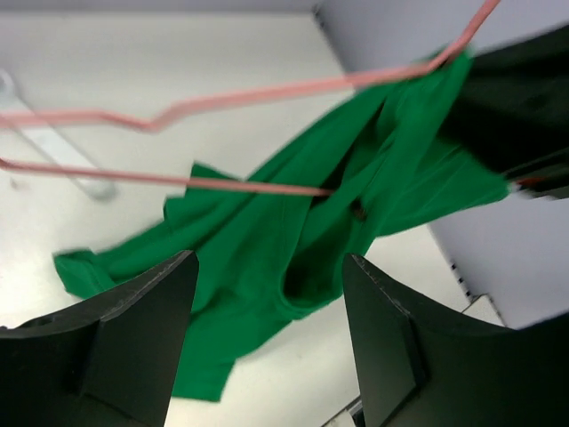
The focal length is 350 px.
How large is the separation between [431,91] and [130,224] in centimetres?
39.7

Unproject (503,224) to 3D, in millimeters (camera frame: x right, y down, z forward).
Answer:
(404, 10, 624)

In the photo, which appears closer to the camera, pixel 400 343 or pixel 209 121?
pixel 400 343

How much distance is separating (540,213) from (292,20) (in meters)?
0.598

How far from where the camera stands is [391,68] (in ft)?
2.321

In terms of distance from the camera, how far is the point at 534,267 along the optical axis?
60.5 centimetres

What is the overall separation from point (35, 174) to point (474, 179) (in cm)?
47.8

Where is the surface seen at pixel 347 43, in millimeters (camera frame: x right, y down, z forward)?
(149, -395, 775)

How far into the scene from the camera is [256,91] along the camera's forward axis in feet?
2.016

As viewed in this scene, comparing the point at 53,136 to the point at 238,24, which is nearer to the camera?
the point at 53,136

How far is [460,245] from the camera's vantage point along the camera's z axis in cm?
70.3

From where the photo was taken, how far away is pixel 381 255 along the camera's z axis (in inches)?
23.90

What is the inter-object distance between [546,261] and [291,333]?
45.8 cm

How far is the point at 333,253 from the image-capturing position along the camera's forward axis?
0.272 metres

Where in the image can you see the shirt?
(267, 240)

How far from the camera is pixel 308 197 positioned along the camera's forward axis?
24.7cm

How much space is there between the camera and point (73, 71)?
490 millimetres

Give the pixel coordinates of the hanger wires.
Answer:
(258, 93)

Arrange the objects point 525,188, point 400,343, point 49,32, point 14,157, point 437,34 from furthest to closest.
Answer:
point 437,34 > point 49,32 > point 14,157 > point 525,188 > point 400,343
